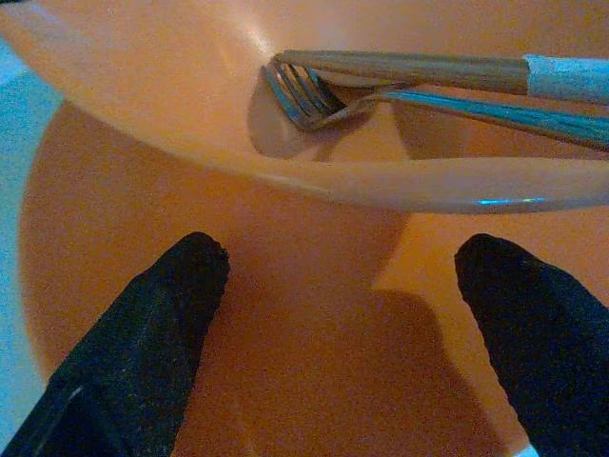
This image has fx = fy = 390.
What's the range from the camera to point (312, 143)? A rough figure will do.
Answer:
14 cm
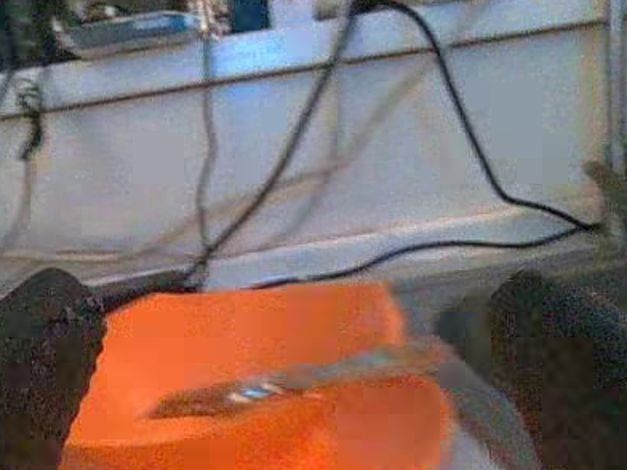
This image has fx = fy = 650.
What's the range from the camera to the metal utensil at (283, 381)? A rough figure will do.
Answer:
21 cm
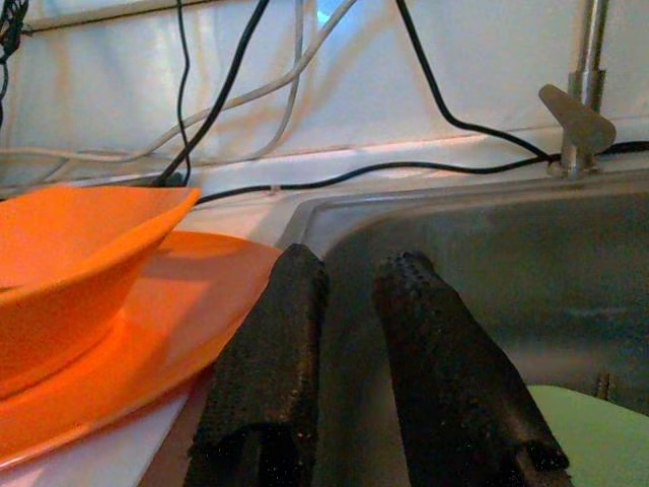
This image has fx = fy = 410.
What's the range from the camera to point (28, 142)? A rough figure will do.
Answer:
47 cm
